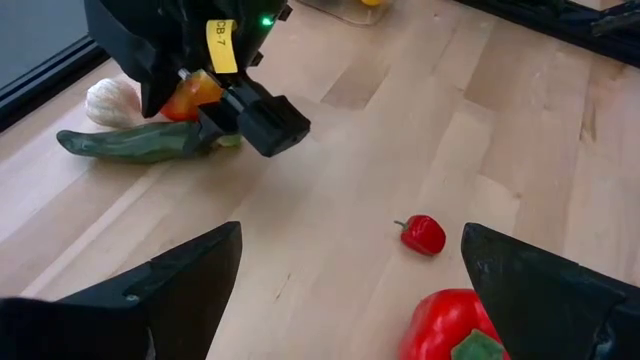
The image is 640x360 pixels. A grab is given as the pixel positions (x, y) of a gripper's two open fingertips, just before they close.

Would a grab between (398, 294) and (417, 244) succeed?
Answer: No

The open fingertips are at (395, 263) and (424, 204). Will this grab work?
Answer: Yes

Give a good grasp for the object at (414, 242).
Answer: [[379, 231], [461, 247]]

